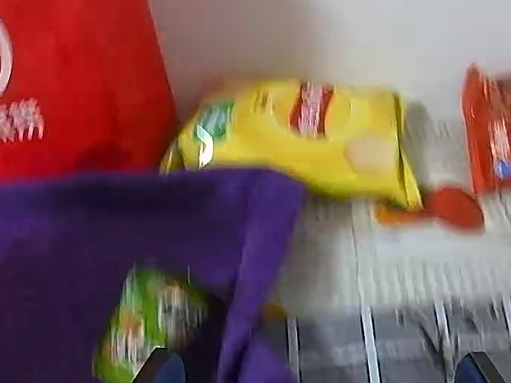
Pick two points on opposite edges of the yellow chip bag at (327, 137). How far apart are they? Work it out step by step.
Actual size: about 15.8 cm
Endpoints: (195, 116), (402, 150)
Size in the image = sqrt((402 - 195)^2 + (150 - 116)^2) = 210 px
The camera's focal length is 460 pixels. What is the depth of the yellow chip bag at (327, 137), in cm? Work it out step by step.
Depth = focal length * actual size / size in the image = 460 * 15.8 / 210 = 34.6 cm
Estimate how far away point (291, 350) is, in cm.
24.5
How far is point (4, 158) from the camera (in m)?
0.300
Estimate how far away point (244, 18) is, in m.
0.341
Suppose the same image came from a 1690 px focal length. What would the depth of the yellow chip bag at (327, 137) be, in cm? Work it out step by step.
Depth = focal length * actual size / size in the image = 1690 * 15.8 / 210 = 127.2 cm
